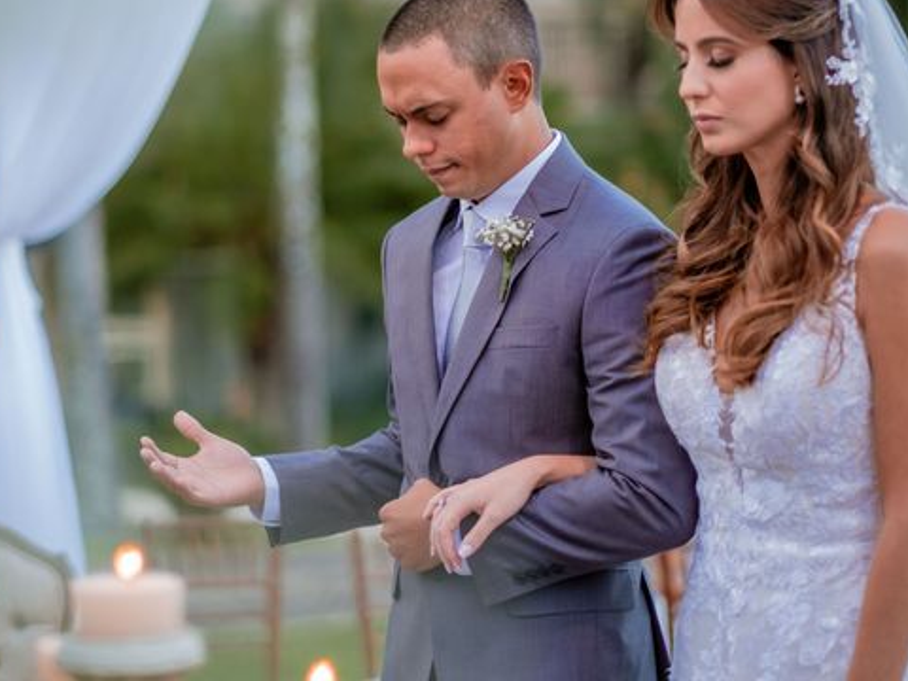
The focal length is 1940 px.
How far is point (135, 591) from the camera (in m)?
2.883
